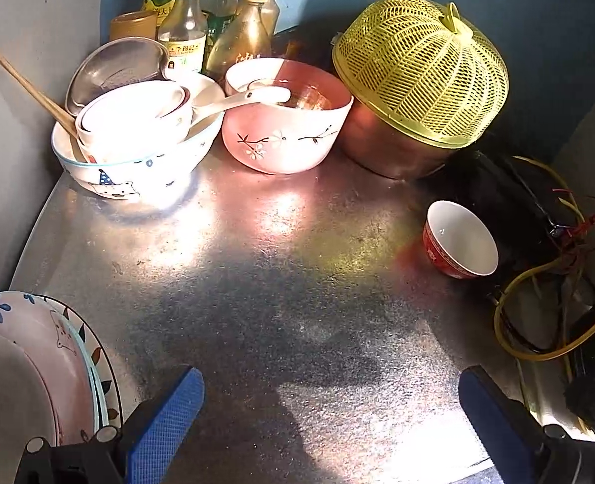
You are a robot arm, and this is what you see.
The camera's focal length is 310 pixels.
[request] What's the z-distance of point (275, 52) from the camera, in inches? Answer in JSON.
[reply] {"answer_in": 16.3}
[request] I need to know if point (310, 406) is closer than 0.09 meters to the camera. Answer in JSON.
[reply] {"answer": false}
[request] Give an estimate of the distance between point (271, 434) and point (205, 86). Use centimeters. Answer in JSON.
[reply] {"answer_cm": 37.1}
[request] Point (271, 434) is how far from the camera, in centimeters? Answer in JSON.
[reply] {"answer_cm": 20.4}
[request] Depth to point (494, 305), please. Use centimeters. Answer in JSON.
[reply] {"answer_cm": 33.3}
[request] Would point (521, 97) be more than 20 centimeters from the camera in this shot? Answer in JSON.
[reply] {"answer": true}
